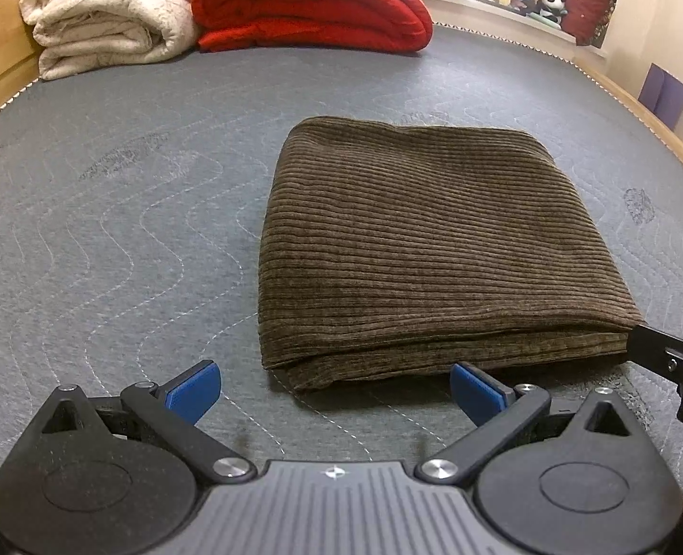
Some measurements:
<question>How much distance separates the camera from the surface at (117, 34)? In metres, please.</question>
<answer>about 0.600 metres</answer>
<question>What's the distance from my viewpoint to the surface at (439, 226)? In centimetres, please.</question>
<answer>about 25.5 centimetres</answer>
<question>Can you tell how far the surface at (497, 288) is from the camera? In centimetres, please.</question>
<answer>about 22.2 centimetres</answer>
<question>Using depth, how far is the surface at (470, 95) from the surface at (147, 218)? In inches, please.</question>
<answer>about 23.6 inches</answer>
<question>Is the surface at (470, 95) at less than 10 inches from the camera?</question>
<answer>no</answer>
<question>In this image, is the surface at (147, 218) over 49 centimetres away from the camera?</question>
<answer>no</answer>
